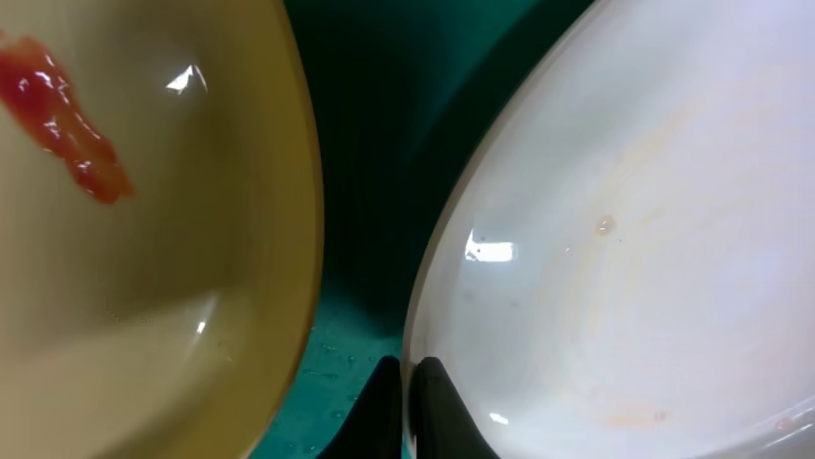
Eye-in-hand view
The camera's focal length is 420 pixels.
To line the hand up with the yellow-green plate located at (141, 191), how far left or right, and how far up or down?
left 5.1 cm; up 4.4 cm

